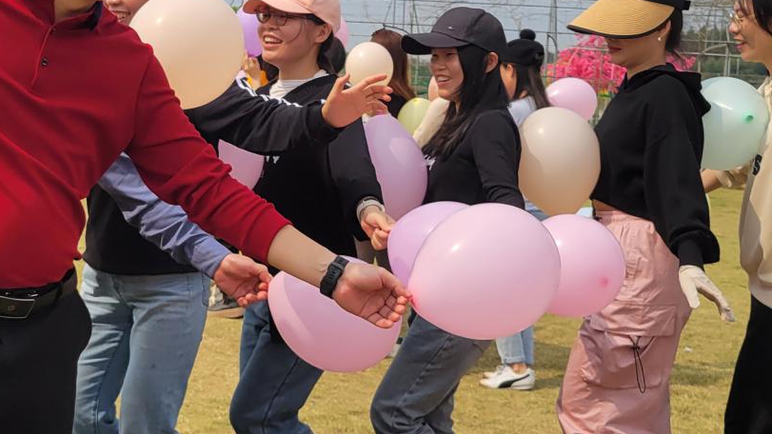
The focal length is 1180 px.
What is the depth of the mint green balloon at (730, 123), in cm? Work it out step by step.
Edges: (733, 77), (733, 169)
Actual span ≈ 29.4 cm
Span in pixels = 169 - 77 = 92 px
Depth = focal length · actual span / span in pixels = 1180 · 29.4 / 92 = 377.1 cm
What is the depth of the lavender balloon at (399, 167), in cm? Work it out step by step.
Edges: (376, 115), (403, 216)
Actual span ≈ 31.7 cm
Span in pixels = √((403 - 376)² + (216 - 115)²) = 105 px
Depth = focal length · actual span / span in pixels = 1180 · 31.7 / 105 = 356.2 cm
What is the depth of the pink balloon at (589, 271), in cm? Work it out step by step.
Edges: (577, 214), (577, 317)
Actual span ≈ 27.2 cm
Span in pixels = 317 - 214 = 103 px
Depth = focal length · actual span / span in pixels = 1180 · 27.2 / 103 = 311.6 cm
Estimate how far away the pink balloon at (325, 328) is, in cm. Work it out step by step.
Edges: (268, 296), (391, 353)
Actual span ≈ 35.7 cm
Span in pixels = √((391 - 268)² + (353 - 296)²) = 136 px
Depth = focal length · actual span / span in pixels = 1180 · 35.7 / 136 = 309.8 cm
